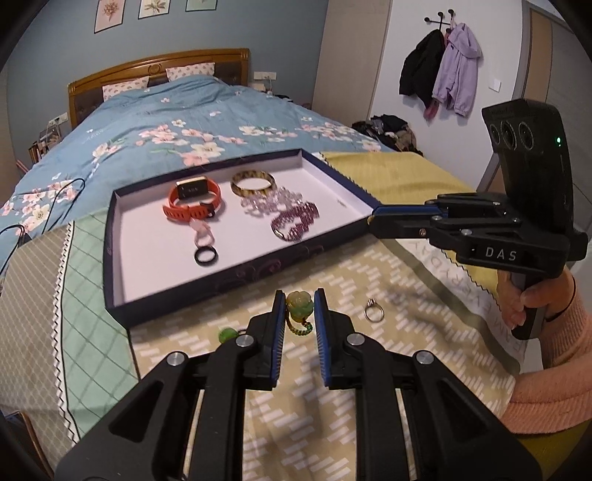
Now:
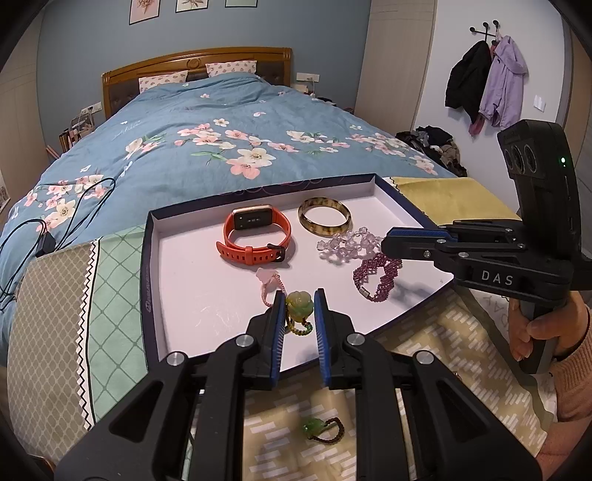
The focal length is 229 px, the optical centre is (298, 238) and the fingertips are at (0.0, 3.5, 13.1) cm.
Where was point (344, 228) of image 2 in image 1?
[267, 191]
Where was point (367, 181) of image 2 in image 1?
[294, 155]
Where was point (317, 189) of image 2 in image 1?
[247, 164]
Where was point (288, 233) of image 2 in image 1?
[218, 195]
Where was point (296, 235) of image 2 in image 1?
[226, 198]
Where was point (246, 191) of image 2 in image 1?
[188, 169]
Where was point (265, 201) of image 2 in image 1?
[202, 175]
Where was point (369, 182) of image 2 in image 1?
[296, 156]
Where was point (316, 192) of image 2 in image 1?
[246, 167]
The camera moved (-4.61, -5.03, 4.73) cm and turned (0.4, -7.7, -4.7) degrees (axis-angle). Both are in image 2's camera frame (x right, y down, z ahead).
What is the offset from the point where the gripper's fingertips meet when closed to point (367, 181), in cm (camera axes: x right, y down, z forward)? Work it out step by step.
Match in image 1: (294, 155)
Lens distortion: too large to triangulate
Depth ~ 31.0 cm
Right of the camera ~ 9.9 cm
Down from the camera ~ -8.2 cm
From the fingertips = (right, down, depth) - fingertips = (9.9, -8.2, 31.0) - (0.0, 3.5, 13.1) = (9.9, -11.7, 17.9) cm
Would closing now pinch that exact spot? no
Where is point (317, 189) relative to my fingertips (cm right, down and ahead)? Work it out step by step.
Match in image 1: (247, 164)
Lens distortion: too large to triangulate
Depth ~ 28.3 cm
Right of the camera = (x - centre x) * depth / focal length = (317 - 298) * 28.3 / 229 = 2.3 cm
Down from the camera = (y - centre y) * depth / focal length = (189 - 238) * 28.3 / 229 = -6.1 cm
From the fingertips = (right, down, depth) - fingertips = (2.3, -6.1, 28.3) - (0.0, 3.5, 13.1) = (2.3, -9.6, 15.2) cm
Would closing now pinch that exact spot? no
